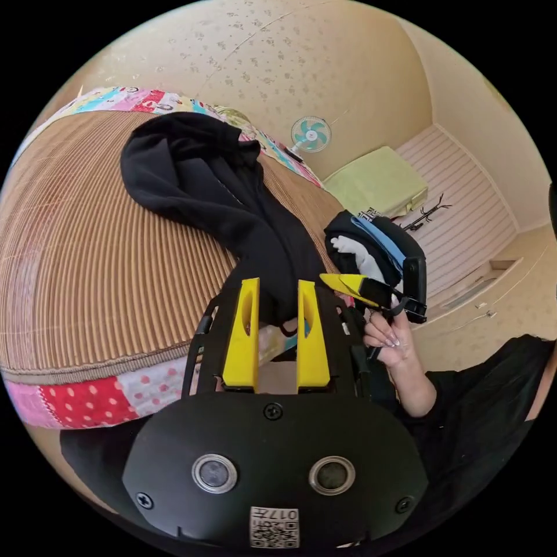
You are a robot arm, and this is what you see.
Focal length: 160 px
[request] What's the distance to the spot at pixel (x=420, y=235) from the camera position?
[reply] It's roughly 161.5 cm from the lens.
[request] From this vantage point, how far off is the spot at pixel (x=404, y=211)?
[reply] It's roughly 158.3 cm from the lens.
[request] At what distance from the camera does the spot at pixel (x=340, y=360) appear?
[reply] Maybe 6.9 cm.
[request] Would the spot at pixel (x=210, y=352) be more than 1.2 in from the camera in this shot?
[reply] yes
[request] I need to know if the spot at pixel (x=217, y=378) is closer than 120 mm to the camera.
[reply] yes
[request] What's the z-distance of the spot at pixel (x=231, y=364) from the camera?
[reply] 6.6 cm, roughly.
